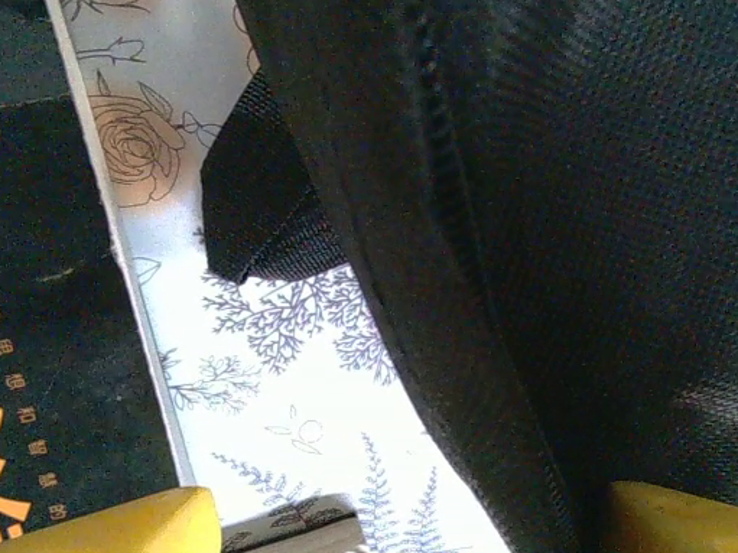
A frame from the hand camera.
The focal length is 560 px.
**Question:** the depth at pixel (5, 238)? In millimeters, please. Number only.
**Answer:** 122

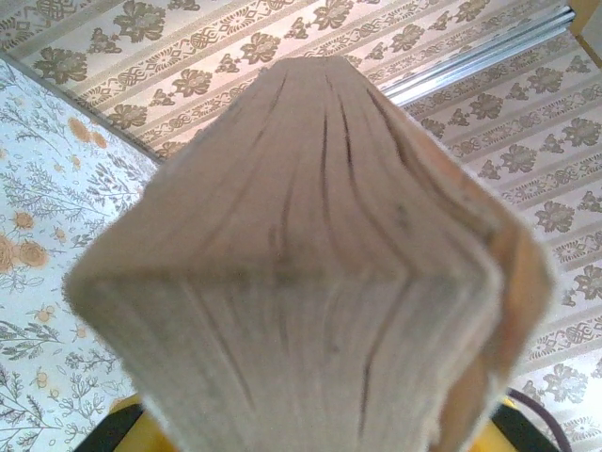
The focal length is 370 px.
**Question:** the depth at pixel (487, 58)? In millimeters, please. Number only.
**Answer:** 821

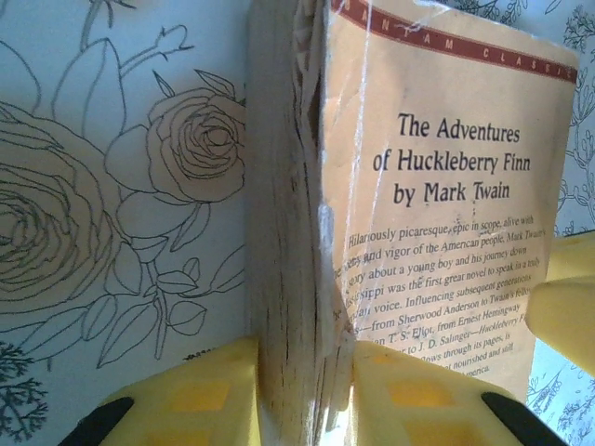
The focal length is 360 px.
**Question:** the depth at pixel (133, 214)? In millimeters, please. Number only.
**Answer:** 79

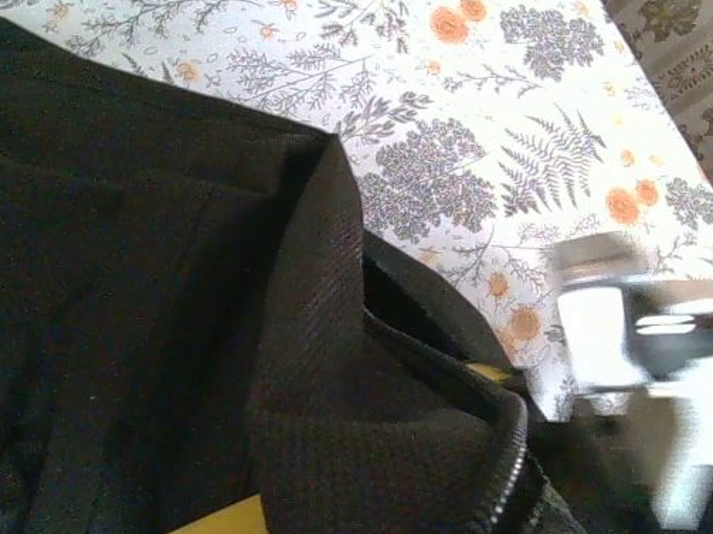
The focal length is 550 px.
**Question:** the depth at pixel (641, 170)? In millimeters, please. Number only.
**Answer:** 568

